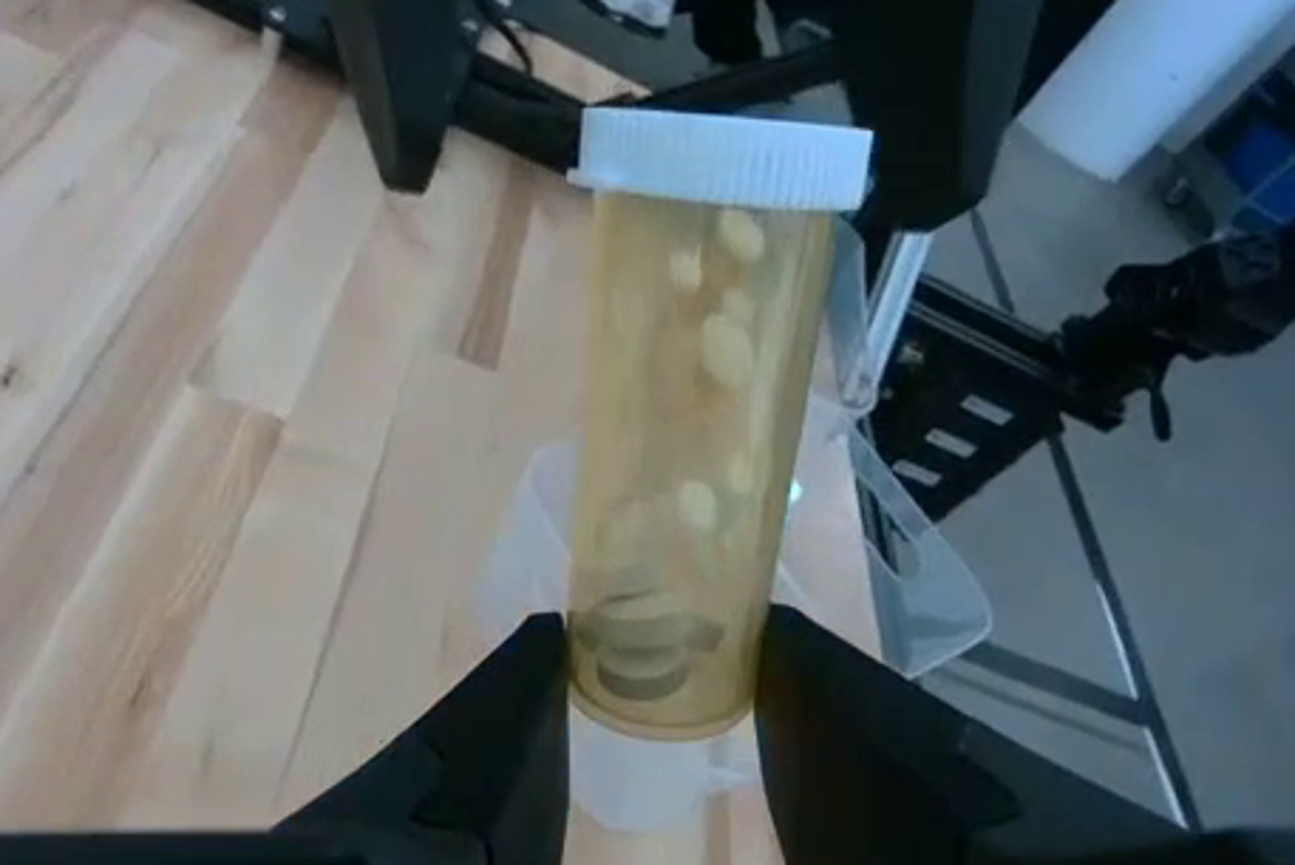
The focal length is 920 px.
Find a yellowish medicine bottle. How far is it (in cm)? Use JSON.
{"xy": [704, 398], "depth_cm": 8.7}
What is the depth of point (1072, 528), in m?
2.34
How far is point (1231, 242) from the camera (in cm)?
64.4
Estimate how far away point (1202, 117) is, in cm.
421.1
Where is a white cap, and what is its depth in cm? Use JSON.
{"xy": [726, 160], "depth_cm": 7.7}
